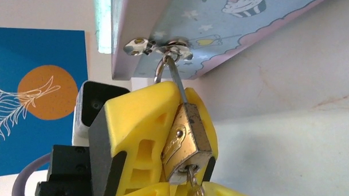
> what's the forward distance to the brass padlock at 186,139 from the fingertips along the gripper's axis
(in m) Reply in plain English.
0.007 metres forward.
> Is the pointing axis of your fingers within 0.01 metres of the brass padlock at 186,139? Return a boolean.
False
